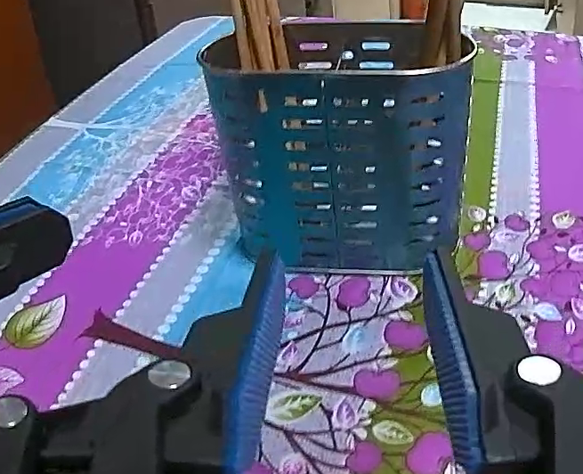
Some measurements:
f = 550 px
depth to the point at [295, 395]:
11 in.
3D distance between the point at [190, 443] and the point at [325, 33]:
12 in.
the point at [190, 443] z-depth:
3 in.
